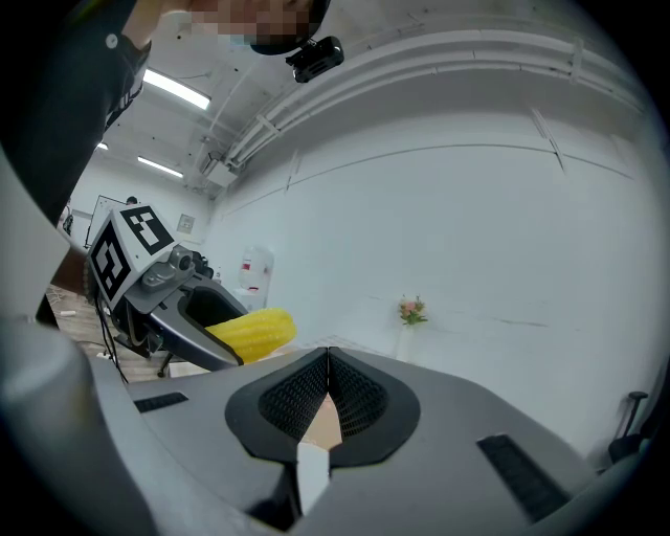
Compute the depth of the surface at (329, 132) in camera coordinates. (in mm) Approximately 1520 mm
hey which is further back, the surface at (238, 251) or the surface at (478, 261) The surface at (238, 251)
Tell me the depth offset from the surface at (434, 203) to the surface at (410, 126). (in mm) Approximately 161 mm
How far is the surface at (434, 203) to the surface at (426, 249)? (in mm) Approximately 287 mm
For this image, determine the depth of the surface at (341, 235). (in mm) Approximately 1127 mm
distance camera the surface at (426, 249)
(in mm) Approximately 790 mm
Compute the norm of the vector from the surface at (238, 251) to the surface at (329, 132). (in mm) Approximately 2025 mm
